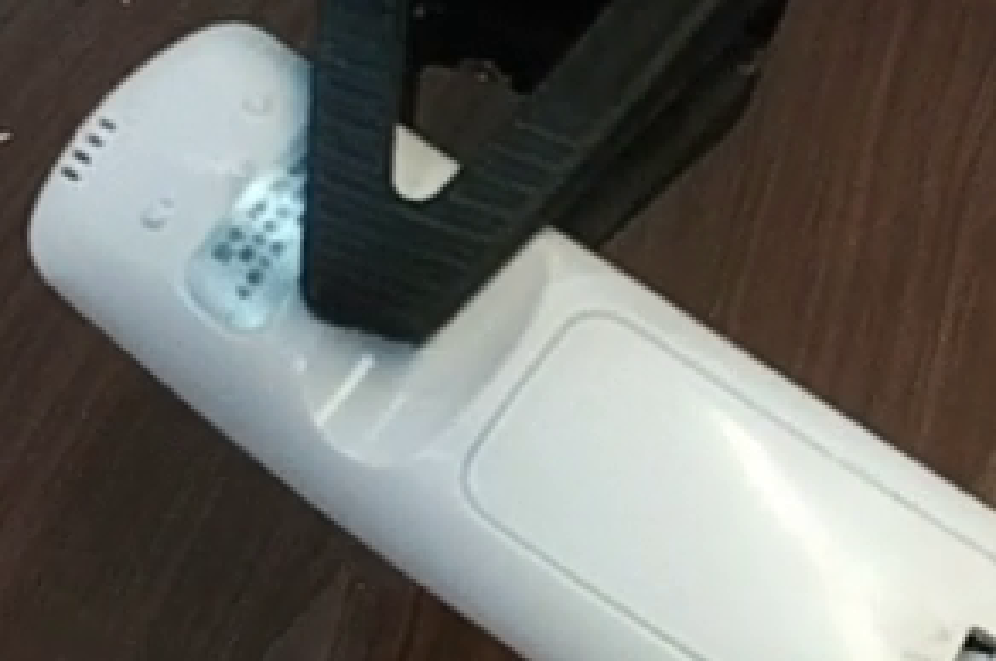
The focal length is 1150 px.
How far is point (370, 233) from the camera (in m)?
0.119
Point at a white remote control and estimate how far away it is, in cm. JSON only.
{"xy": [704, 550], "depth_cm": 11.6}
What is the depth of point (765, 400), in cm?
12.6
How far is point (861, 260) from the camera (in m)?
0.402
